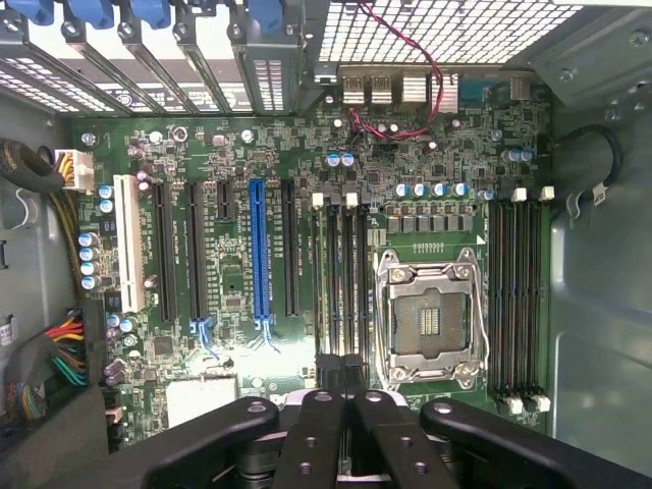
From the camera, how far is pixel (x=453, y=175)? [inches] Its depth is about 11.0 inches.
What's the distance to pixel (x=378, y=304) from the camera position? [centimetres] Somewhere near 27.3 centimetres.
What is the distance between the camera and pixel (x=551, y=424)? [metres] Roughly 0.294 metres.
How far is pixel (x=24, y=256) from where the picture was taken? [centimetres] Somewhere near 21.7 centimetres.
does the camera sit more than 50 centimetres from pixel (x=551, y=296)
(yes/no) No.
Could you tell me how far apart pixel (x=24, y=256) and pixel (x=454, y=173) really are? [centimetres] About 26.8 centimetres apart.
